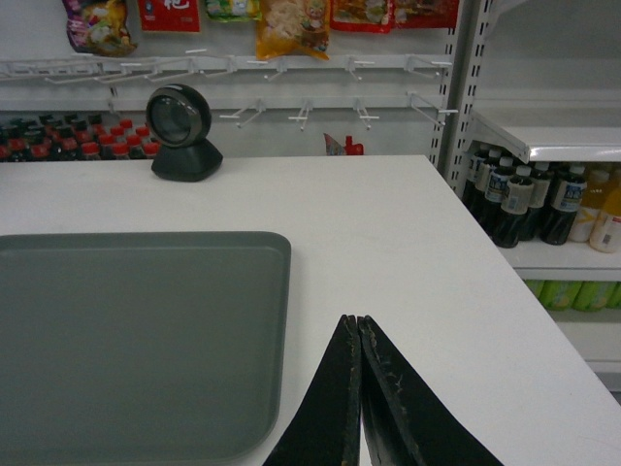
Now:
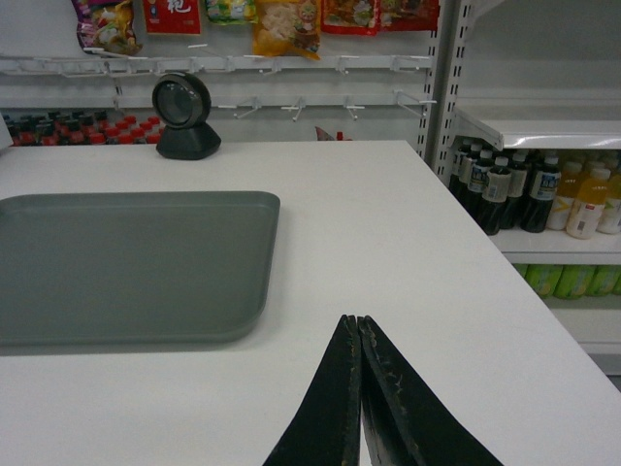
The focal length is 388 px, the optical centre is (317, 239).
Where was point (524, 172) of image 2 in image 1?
[547, 182]
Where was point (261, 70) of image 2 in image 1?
[265, 70]
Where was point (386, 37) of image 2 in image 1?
[400, 34]
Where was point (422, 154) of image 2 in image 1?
[436, 160]
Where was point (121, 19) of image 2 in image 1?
[114, 17]
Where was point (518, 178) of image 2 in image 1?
[541, 188]
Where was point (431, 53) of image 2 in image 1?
[448, 52]
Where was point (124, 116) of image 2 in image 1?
[120, 120]
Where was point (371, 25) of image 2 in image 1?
[384, 22]
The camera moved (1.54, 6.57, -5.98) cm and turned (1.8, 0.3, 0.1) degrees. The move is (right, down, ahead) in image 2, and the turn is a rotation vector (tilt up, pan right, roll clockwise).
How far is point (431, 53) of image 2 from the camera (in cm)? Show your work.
In image 1: (448, 52)
Lens distortion: small
With the camera's turn undone = (448, 52) rotated by (-1.8, -0.3, -0.1) degrees = (444, 67)
Shift in y = 67 - 53 = 14 px
Pixels from centre = 67 - 239 = -172 px
Depth = (focal length · move down - pixels from centre · move ahead) / shift = (388 · 6.57 - (-172) · (-5.98)) / 14 = (2549.16 - 1028.56) / 14 = 1520.6 / 14 = 108.6 cm
